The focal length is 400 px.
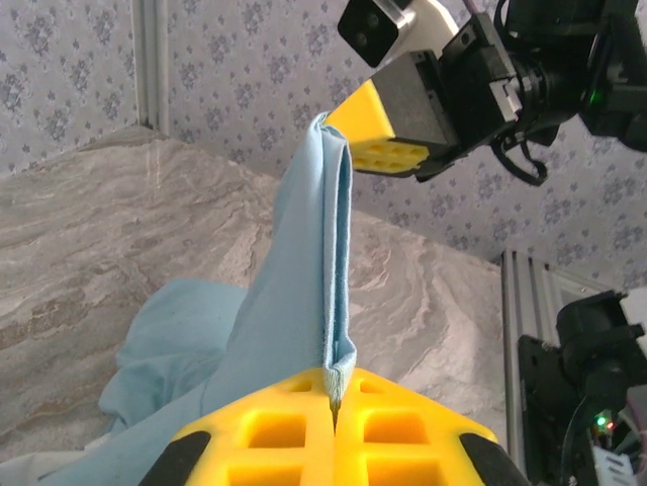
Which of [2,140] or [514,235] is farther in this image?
[514,235]

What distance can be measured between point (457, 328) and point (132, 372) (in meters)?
0.385

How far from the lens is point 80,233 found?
19.41 inches

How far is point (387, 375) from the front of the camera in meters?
0.439

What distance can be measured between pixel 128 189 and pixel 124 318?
244mm

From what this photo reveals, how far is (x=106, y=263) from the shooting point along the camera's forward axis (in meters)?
0.466

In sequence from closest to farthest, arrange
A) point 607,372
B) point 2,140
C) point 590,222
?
point 607,372 → point 2,140 → point 590,222

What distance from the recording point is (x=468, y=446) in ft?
0.197

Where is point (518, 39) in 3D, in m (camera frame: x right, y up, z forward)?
(0.123, 0.132, 0.254)

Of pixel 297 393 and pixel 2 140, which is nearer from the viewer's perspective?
pixel 297 393

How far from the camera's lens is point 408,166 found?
24.2 centimetres

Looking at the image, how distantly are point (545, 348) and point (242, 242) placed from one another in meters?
0.428

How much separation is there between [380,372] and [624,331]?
0.234 meters

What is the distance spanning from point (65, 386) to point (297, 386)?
364mm

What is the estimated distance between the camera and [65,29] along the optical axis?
566 millimetres

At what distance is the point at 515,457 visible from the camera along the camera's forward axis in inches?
15.65

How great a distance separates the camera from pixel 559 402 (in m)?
0.413

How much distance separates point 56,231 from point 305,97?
430mm

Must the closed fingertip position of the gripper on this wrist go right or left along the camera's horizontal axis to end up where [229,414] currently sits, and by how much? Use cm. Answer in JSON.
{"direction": "left", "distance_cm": 1.9}

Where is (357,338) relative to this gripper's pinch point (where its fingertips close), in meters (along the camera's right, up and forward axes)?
(0.033, -0.077, 0.377)

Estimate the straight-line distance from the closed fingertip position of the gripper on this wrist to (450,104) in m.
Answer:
0.194

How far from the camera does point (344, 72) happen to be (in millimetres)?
642

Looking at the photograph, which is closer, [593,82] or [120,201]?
[593,82]

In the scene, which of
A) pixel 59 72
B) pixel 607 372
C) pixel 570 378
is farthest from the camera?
pixel 59 72

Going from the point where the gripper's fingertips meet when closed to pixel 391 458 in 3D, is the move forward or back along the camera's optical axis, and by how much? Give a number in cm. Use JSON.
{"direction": "back", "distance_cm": 3.5}

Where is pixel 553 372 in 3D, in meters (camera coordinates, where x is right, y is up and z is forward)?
(0.245, -0.139, 0.427)

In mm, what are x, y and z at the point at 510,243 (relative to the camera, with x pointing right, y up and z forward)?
(322, 0, 701)
